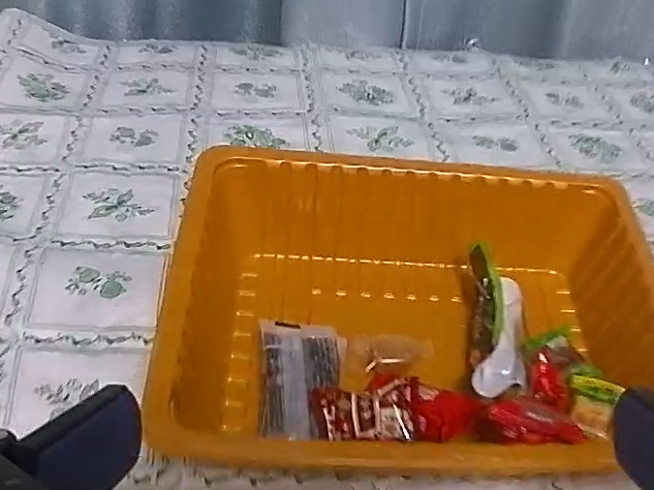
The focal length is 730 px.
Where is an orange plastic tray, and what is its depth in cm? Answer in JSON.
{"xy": [204, 300], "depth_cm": 37.2}
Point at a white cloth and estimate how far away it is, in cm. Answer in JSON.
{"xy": [8, 270], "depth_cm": 41.8}
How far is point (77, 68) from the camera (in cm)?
64.3
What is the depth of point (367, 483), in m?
0.349
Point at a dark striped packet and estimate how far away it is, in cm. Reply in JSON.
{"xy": [298, 378], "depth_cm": 36.6}
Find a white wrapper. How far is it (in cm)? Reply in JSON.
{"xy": [504, 356], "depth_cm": 39.2}
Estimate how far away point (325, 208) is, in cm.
45.2
